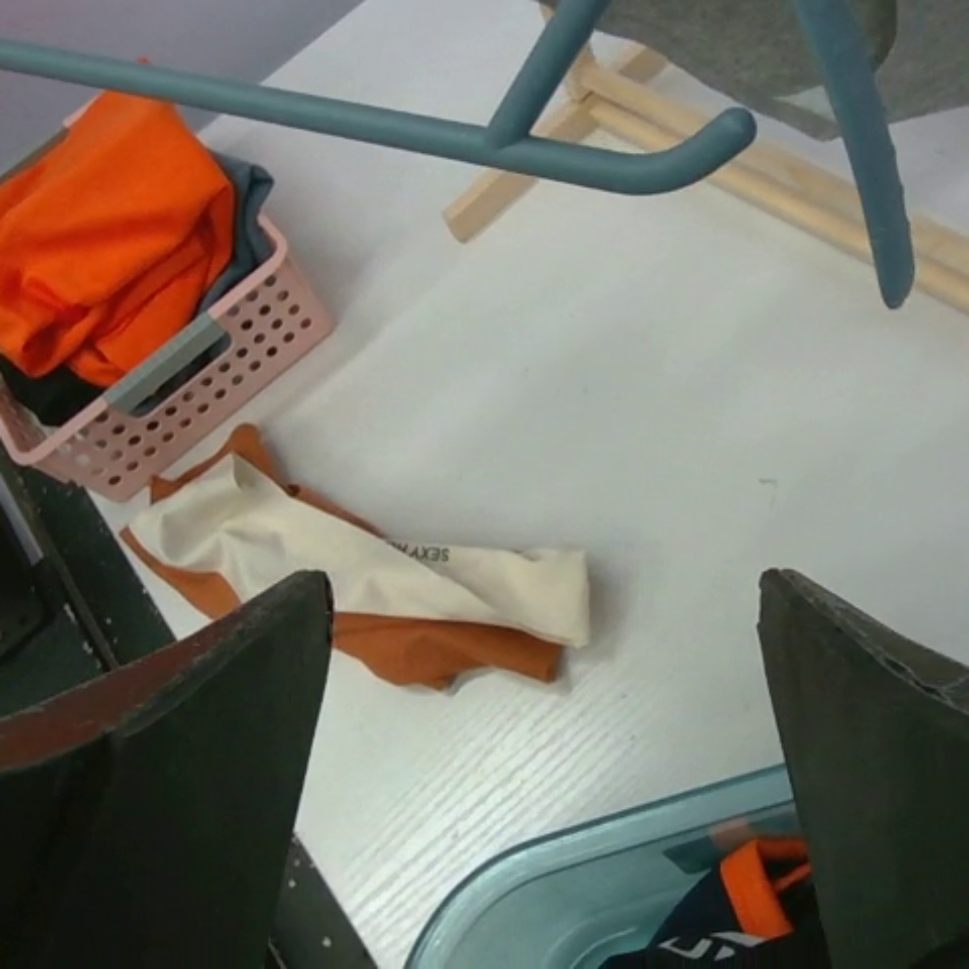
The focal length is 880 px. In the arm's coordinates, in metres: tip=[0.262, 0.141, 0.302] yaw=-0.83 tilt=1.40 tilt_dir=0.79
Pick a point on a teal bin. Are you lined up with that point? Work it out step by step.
Teal bin: at (564, 903)
Where the gripper would land if lowered straight down: (688, 794)
Gap right in the image ≈ -0.058 m
Gap up in the image ≈ -0.035 m
Image right, in the arm's axes = (cos(yaw), sin(yaw)) = (cos(-0.83), sin(-0.83)) = (0.675, -0.738)
Image up, in the arm's axes = (-sin(yaw), cos(yaw)) = (0.738, 0.675)
Move = gap right × image right + gap up × image up = -0.058 × (0.675, -0.738) + (-0.035) × (0.738, 0.675) = (-0.065, 0.019) m
New position = tip + move = (0.262, 0.141) + (-0.065, 0.019) = (0.197, 0.160) m
Length of the move = √((-0.065)² + 0.019²) = 0.068 m
Lined up (within 0.02 m)? 0.068 ≥ 0.02, so no
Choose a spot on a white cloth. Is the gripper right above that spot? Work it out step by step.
White cloth: at (225, 525)
Where the gripper would land if lowered straight down: (688, 794)
Gap right in the image ≈ -0.263 m
Gap up in the image ≈ 0.167 m
Image right, in the arm's axes = (cos(yaw), sin(yaw)) = (cos(-0.83), sin(-0.83)) = (0.675, -0.738)
Image up, in the arm's axes = (-sin(yaw), cos(yaw)) = (0.738, 0.675)
Move = gap right × image right + gap up × image up = -0.263 × (0.675, -0.738) + 0.167 × (0.738, 0.675) = (-0.054, 0.307) m
New position = tip + move = (0.262, 0.141) + (-0.054, 0.307) = (0.208, 0.448) m
Length of the move = √((-0.054)² + 0.307²) = 0.312 m
Lined up (within 0.02 m)? 0.312 ≥ 0.02, so no
